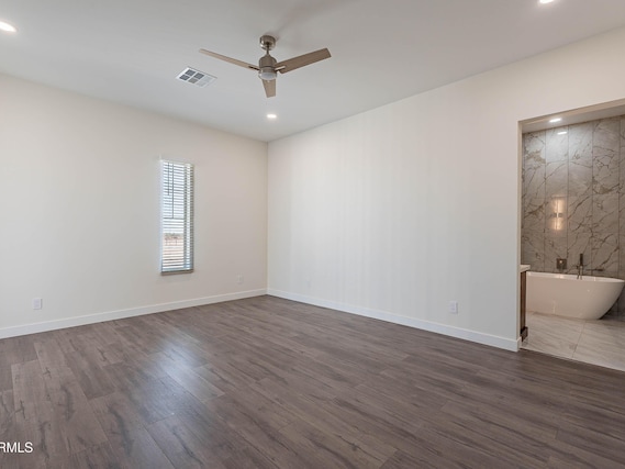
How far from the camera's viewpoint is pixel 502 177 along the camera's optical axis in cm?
329

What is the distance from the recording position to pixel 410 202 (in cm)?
403

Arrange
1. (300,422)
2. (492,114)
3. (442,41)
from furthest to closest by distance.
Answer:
(492,114) → (442,41) → (300,422)

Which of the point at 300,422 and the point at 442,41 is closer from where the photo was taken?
the point at 300,422

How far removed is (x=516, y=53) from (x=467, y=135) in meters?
0.85

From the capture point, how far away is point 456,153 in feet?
11.9

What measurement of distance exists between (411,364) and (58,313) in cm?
423

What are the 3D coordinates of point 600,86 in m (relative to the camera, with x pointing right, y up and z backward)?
(2.55, 1.31, -2.76)

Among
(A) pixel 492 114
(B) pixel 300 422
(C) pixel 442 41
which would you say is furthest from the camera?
(A) pixel 492 114

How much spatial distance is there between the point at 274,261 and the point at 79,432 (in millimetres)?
4298

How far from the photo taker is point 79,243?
391cm

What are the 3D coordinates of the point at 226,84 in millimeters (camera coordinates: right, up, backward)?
(-1032, 1802, -3612)

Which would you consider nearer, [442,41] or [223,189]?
[442,41]

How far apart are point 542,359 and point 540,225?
326 centimetres

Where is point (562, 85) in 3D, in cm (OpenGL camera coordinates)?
(237, 142, -294)

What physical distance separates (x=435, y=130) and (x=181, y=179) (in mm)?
3832

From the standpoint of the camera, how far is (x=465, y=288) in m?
3.54

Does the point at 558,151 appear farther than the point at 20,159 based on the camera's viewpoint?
Yes

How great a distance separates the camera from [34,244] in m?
3.59

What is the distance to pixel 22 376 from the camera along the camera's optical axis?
2506 millimetres

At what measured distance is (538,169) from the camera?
5.36 meters

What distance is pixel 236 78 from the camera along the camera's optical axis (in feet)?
11.4

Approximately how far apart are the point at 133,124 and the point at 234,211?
2063 mm
